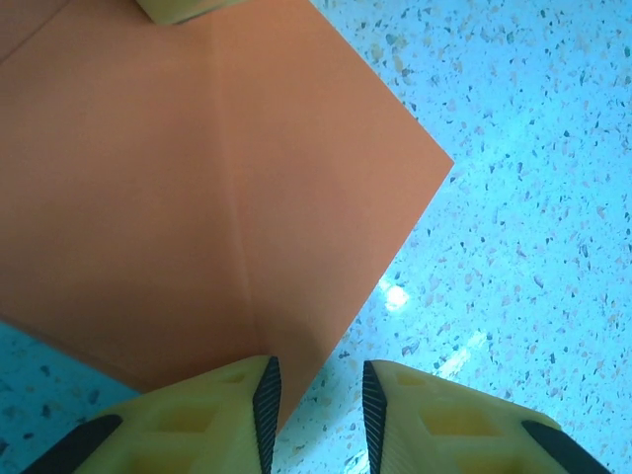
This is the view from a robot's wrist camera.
How far back from the lens is the surface at (x=52, y=123)? Measure in centimeters.
7.3 cm.
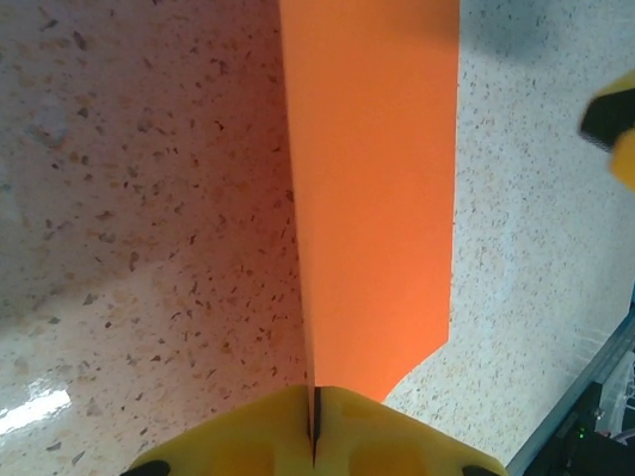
How far back from the lens is the surface at (x=574, y=44)? Measure in centimeters.
29.7 cm.
